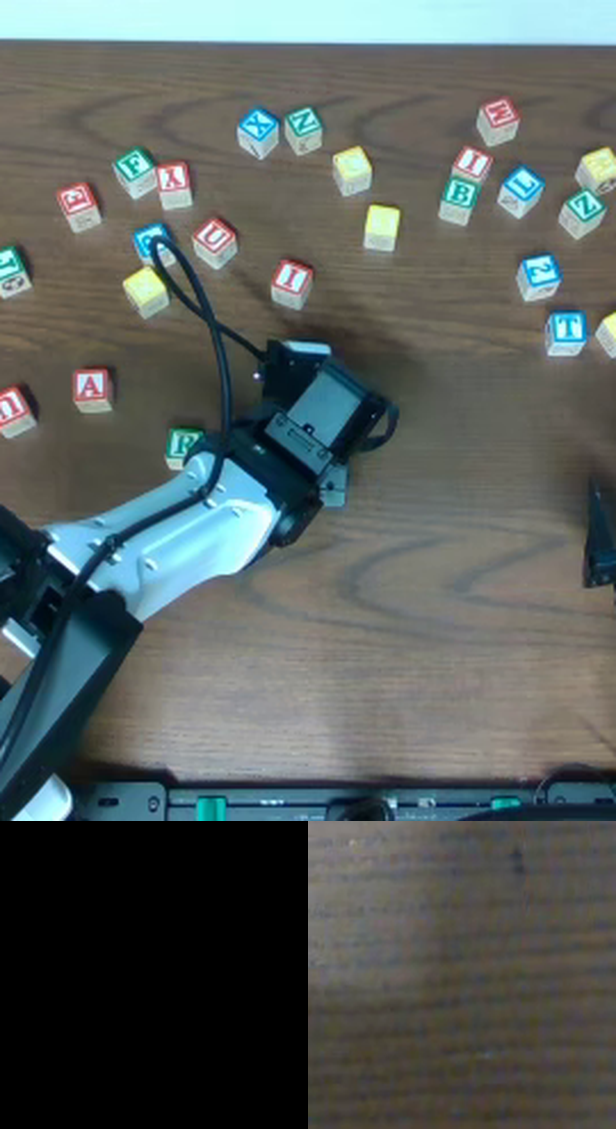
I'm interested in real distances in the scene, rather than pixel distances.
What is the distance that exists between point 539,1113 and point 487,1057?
0.039 ft

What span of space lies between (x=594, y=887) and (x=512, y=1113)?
0.126ft

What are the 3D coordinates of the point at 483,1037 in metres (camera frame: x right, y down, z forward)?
(0.003, 0.010, 0.107)

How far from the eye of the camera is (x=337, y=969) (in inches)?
4.19

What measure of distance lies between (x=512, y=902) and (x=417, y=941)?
16mm

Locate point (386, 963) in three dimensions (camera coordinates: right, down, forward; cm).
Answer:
(-1.2, -0.2, 10.7)

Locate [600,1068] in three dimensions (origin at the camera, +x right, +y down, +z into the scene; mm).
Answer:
(22, 15, 107)

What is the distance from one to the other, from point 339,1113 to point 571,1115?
0.037 m

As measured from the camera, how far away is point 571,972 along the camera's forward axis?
109mm

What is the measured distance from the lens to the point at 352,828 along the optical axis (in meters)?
0.109

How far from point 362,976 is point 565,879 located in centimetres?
3.6

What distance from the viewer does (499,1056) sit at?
106 millimetres

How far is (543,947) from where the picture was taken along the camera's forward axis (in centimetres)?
10.9

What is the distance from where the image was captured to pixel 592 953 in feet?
0.359

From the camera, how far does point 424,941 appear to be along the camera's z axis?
0.108m

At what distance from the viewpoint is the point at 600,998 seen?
10.9 cm

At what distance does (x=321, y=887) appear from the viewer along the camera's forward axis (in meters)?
0.108
